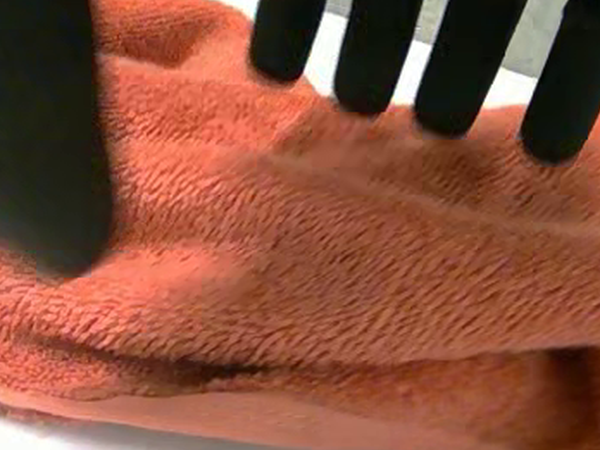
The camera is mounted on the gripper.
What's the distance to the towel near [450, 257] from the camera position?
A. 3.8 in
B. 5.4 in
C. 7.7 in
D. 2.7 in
B
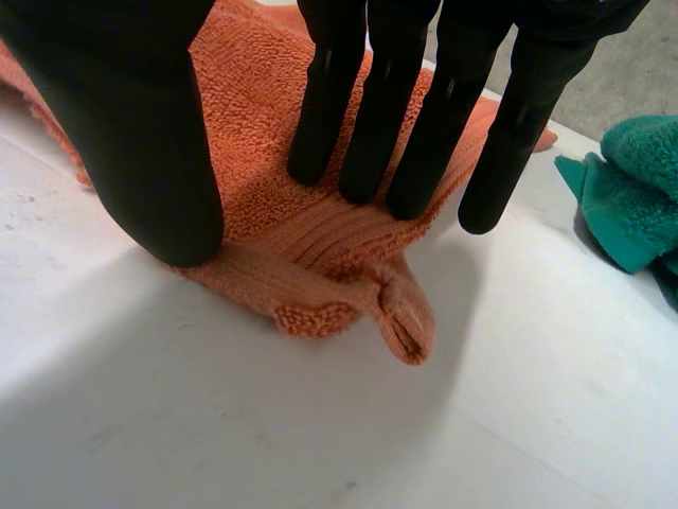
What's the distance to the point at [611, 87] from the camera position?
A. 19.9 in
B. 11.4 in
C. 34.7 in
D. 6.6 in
A
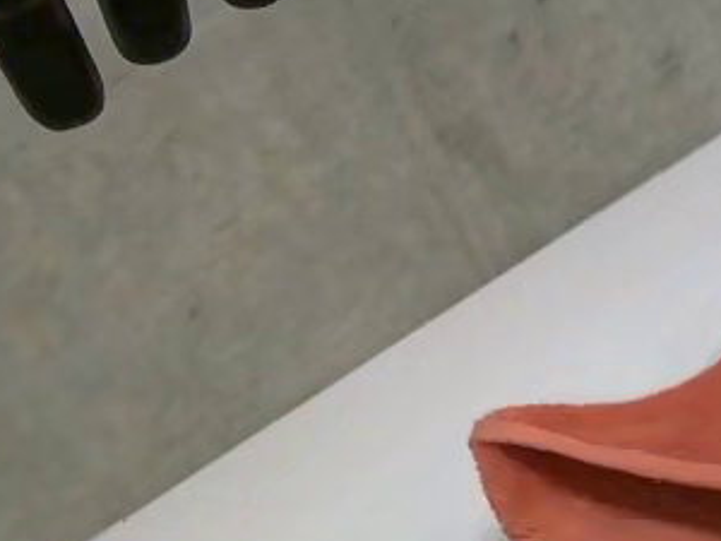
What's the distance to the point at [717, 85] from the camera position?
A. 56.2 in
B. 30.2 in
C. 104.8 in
B
